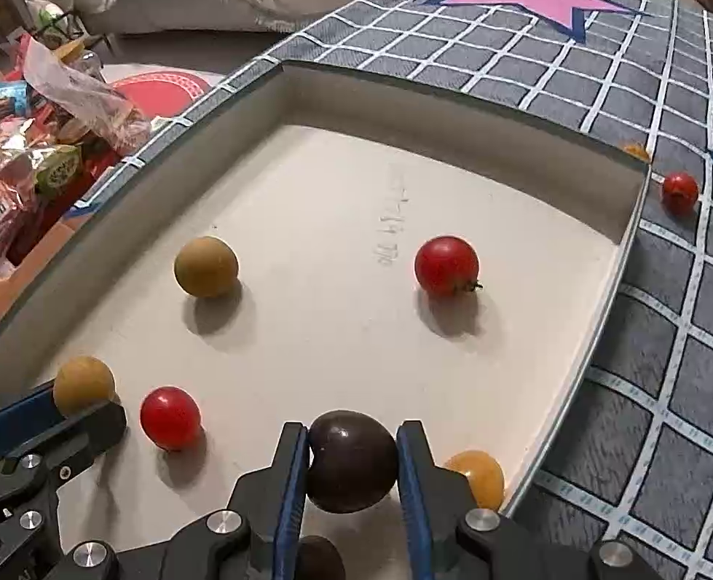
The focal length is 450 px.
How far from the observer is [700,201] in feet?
0.59

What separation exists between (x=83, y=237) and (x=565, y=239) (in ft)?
0.72

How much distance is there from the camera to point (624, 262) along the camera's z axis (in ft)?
0.42

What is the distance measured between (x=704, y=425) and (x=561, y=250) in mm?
93

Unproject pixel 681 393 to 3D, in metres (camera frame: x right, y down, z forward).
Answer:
(0.122, 0.036, 0.132)

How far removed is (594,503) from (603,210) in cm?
12.3

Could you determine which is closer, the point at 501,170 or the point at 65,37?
the point at 501,170

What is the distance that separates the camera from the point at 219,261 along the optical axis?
0.557ft

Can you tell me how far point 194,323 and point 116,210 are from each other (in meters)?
0.07

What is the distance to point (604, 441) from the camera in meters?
0.13

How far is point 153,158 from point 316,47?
182mm

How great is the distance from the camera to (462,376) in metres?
0.15

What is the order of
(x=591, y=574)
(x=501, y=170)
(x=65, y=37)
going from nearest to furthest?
(x=591, y=574), (x=501, y=170), (x=65, y=37)

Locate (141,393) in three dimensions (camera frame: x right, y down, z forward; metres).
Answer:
(-0.087, 0.041, 0.164)

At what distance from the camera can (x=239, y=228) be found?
0.21 meters

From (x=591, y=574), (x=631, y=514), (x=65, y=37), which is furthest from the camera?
(x=65, y=37)

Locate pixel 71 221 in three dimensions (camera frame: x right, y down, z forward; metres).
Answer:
(-0.178, -0.046, 0.238)

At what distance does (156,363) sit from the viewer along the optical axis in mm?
171

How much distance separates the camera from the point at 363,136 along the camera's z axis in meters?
0.23

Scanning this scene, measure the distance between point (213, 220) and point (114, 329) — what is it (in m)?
0.07

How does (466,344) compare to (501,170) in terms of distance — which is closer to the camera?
(466,344)

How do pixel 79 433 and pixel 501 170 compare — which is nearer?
pixel 79 433

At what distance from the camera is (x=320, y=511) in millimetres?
130
